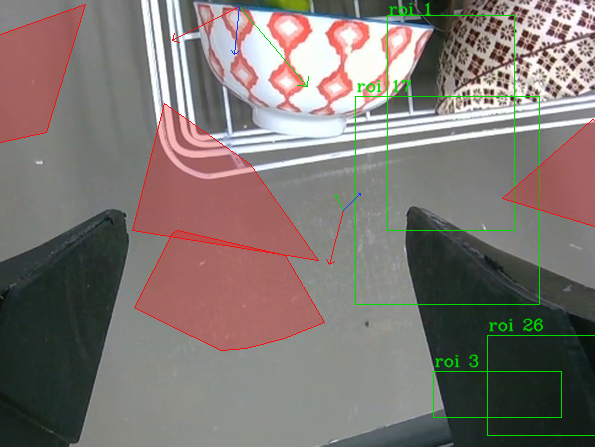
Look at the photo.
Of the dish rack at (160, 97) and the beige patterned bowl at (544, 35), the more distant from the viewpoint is the dish rack.
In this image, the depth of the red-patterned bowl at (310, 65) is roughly 20.2 centimeters.
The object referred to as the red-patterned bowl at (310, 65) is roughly 9.6 centimeters long.
